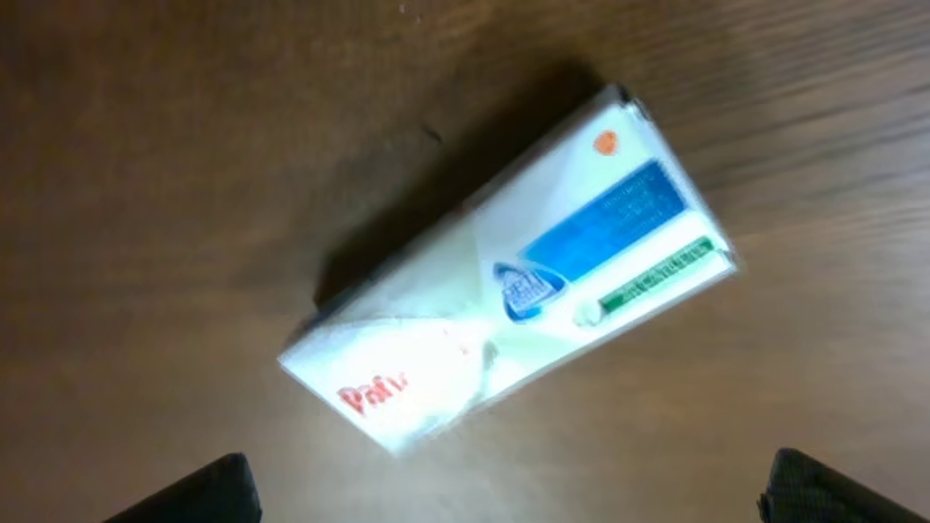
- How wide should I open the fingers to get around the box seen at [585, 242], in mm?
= 49
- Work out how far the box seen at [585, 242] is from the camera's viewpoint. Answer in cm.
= 12.1
